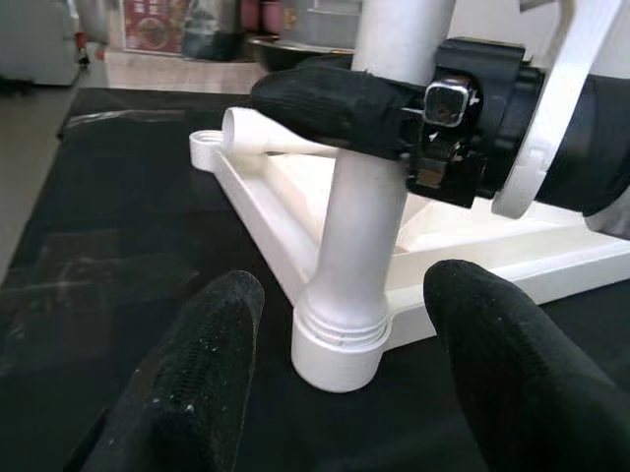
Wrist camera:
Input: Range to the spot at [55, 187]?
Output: 36.3 centimetres
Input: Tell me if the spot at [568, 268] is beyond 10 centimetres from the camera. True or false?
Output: true
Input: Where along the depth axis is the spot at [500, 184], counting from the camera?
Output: 13.0 centimetres
